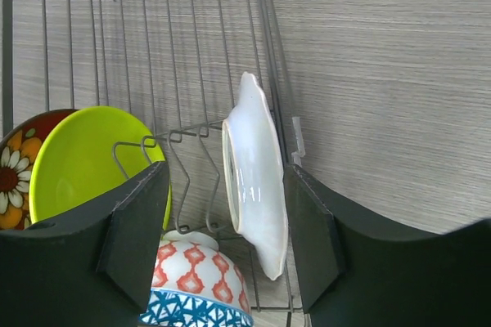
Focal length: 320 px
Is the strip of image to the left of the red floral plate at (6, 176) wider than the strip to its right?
no
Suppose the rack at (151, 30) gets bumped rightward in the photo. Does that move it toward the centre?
yes
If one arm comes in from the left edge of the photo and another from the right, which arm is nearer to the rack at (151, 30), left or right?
left
